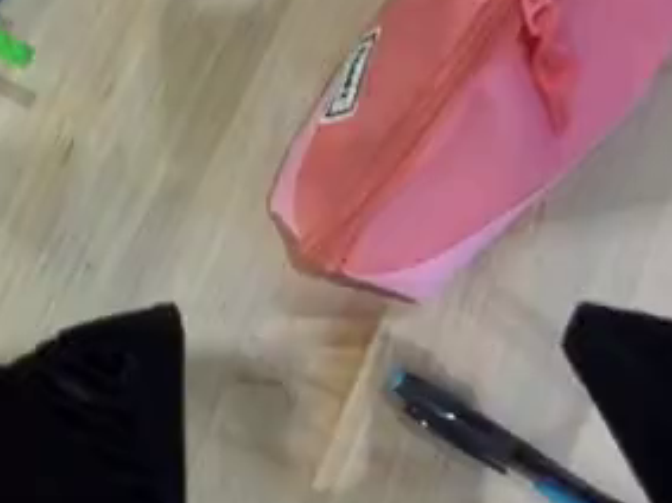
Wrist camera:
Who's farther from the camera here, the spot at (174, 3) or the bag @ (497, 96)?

The spot at (174, 3)

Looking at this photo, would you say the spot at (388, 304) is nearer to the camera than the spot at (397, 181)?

No

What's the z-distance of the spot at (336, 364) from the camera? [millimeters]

About 353 millimeters

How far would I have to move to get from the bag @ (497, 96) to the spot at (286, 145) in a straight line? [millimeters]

About 98 millimeters

